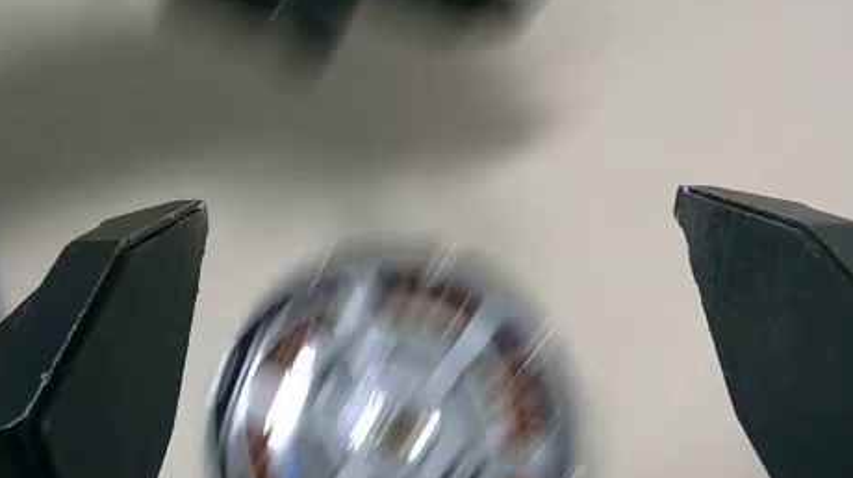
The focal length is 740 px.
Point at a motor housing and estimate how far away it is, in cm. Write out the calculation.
Pixel: (397, 410)
Edge pixels: (223, 363), (573, 461)
Span in pixels = sqrt((573 - 223)**2 + (461 - 363)**2) = 363 px
Real span ~ 9.7 cm
Distance = focal length * real span / span in pixels = 740 * 9.7 / 363 = 19.8 cm
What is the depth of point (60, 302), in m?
0.07
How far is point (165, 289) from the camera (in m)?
0.09
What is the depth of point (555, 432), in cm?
19.6
